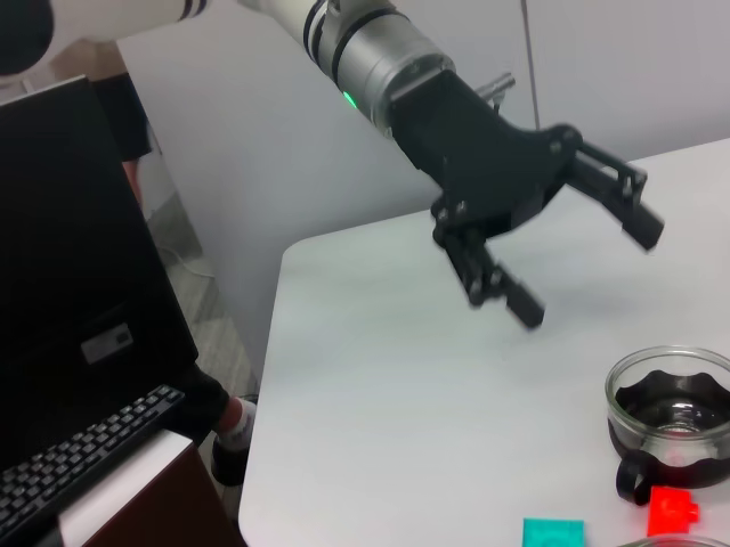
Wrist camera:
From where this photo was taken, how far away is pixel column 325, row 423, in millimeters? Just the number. 498
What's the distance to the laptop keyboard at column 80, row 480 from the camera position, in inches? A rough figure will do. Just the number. 32
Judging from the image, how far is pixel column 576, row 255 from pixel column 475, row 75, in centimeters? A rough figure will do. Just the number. 23
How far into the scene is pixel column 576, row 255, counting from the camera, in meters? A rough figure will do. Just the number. 0.60
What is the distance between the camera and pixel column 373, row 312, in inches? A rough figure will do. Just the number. 24
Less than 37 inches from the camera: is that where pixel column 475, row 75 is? yes
